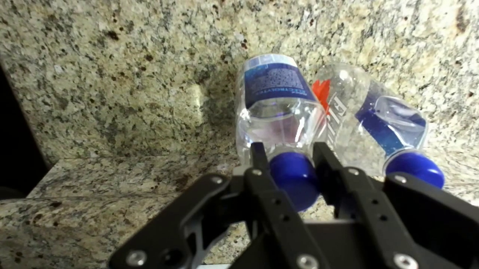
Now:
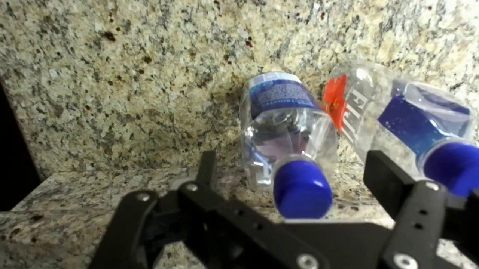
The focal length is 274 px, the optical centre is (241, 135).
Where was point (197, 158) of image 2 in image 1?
[195, 146]
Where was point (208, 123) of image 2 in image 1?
[205, 116]
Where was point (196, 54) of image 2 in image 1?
[195, 54]
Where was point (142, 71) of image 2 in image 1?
[144, 68]
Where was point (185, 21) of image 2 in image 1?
[185, 23]
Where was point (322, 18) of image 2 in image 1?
[310, 24]
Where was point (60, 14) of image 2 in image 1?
[64, 13]
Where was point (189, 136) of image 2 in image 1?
[187, 128]
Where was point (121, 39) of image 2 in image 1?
[124, 38]
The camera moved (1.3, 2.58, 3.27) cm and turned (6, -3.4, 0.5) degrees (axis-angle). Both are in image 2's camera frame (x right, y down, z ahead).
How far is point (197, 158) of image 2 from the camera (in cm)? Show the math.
Match in image 1: (195, 146)
Lens distortion: small
Corrected for the turn = (195, 146) rotated by (-6, 3.4, -0.5) degrees = (211, 175)
Parallax in y = 175 - 158 = 17 px
Pixels from centre = 175 - 135 = 40 px
Depth = (focal length · move down - pixels from centre · move ahead) / parallax = (274 · 2.58 - 40 · 3.27) / 17 = (706.92 - 130.8) / 17 = 576.12 / 17 = 33.9 cm
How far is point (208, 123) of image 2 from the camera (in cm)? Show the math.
Match in image 1: (205, 116)
Lens distortion: small
Corrected for the turn = (205, 116) rotated by (-6, 3.4, -0.5) degrees = (221, 145)
Parallax in y = 145 - 123 = 22 px
Pixels from centre = 145 - 135 = 10 px
Depth = (focal length · move down - pixels from centre · move ahead) / parallax = (274 · 2.58 - 10 · 3.27) / 22 = (706.92 - 32.7) / 22 = 674.22 / 22 = 30.6 cm
